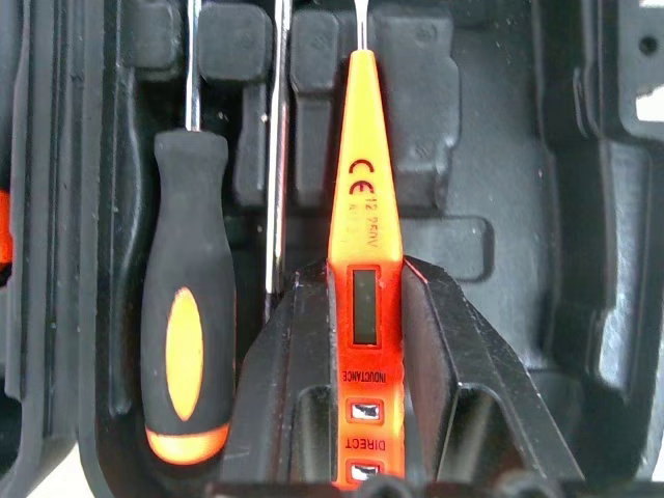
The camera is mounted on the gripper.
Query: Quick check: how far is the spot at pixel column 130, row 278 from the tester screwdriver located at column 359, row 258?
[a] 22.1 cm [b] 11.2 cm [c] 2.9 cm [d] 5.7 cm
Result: d
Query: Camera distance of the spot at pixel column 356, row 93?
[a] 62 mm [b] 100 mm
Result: b
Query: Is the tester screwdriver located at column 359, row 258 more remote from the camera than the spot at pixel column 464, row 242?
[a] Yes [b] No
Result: b
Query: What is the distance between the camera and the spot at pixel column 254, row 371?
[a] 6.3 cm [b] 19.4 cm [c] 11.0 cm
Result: a
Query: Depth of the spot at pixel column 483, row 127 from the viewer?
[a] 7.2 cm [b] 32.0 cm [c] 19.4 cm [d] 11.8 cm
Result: d
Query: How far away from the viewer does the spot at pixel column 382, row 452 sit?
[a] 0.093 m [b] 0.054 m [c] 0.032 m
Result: a
